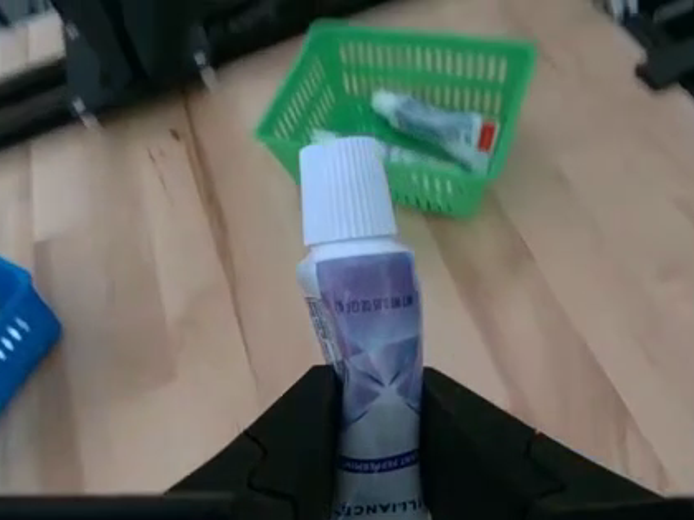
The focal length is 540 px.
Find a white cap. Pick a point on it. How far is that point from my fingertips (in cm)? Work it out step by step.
Where the fingertips would meet: at (376, 395), depth: about 11.0 cm
White cap: at (346, 195), depth: about 9.0 cm
Forward = object depth - fingertip depth = 9.0 - 11.0 = -2.0 cm
Right of the fingertips: about -0.7 cm
Down from the fingertips: about -3.7 cm
Total distance = sqrt(forward^2 + right^2 + down^2) = sqrt((-2.0)^2 + (-0.7)^2 + (-3.7)^2) = 4.3 cm
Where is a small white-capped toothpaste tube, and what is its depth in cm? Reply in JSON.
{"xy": [357, 278], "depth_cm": 8.7}
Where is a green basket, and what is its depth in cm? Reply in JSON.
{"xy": [466, 73], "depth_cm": 35.7}
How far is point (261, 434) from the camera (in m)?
0.075
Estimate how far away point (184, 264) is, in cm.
36.8
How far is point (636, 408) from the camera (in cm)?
27.2
